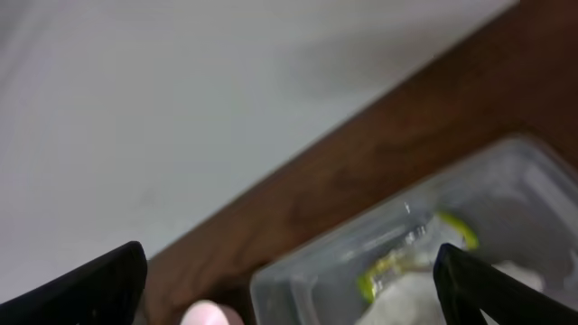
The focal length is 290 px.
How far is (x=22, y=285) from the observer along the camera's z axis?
0.553 m

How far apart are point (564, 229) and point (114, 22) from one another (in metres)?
0.444

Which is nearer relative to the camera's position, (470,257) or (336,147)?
(470,257)

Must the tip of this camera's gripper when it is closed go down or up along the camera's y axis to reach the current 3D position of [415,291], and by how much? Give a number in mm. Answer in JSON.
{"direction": "down", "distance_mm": 99}

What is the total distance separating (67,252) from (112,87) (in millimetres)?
386

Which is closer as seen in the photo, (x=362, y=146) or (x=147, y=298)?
(x=362, y=146)

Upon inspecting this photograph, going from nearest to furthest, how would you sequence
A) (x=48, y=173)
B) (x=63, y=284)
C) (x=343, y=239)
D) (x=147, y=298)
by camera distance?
(x=63, y=284)
(x=343, y=239)
(x=48, y=173)
(x=147, y=298)

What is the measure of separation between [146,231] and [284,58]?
412 mm

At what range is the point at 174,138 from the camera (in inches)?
14.53

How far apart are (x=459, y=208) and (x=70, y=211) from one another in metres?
0.517

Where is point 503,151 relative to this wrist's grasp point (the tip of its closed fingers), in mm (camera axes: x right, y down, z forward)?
(186, -43, 153)

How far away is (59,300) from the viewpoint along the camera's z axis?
0.061m

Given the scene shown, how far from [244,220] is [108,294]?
1.434ft

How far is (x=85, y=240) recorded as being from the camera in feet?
1.628

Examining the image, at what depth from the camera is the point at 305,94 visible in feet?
1.241

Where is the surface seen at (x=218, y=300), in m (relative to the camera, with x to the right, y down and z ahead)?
(-0.115, 0.234, 0.491)

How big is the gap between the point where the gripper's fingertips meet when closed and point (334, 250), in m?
0.302

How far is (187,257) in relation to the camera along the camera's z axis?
0.564 meters

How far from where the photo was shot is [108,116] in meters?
0.312

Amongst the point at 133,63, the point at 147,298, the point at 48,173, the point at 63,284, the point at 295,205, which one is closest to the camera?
the point at 63,284

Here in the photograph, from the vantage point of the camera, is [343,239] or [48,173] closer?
[343,239]

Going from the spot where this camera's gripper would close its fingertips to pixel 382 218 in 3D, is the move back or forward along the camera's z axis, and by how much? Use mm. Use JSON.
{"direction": "forward", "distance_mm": 206}

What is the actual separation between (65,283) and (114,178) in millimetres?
375

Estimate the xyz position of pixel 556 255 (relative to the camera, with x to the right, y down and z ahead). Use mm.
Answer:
(255, 89, 274)

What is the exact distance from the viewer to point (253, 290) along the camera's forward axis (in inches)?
13.21

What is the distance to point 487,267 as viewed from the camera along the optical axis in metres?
0.075

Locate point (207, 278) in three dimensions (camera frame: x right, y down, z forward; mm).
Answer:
(-140, 208, 519)
